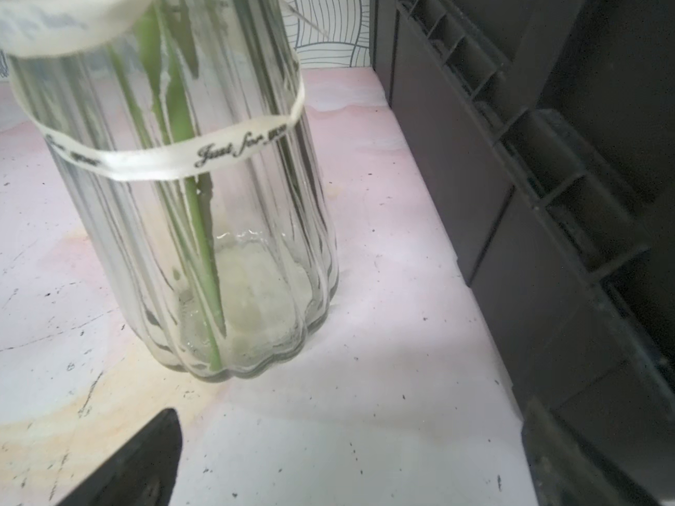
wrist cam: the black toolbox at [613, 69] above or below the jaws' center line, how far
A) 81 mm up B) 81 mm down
A)
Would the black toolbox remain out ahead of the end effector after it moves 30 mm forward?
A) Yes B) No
A)
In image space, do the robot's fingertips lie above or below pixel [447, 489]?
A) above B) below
A)
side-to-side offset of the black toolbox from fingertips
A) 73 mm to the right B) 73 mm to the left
A)
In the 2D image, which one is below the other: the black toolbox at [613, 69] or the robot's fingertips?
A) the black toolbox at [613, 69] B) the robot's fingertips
B)
